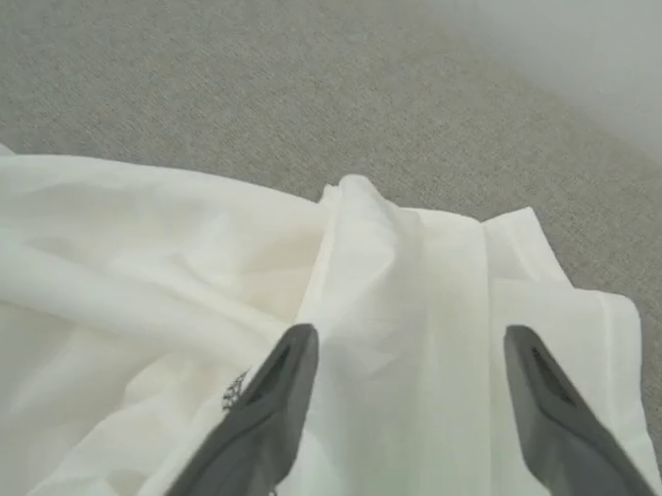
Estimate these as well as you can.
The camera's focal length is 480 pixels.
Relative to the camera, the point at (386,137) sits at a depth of 270 mm.
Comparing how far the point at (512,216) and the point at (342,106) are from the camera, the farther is the point at (342,106).
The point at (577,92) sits 443 mm from the camera.
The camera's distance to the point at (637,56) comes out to 380 mm.
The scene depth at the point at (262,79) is 315 mm.
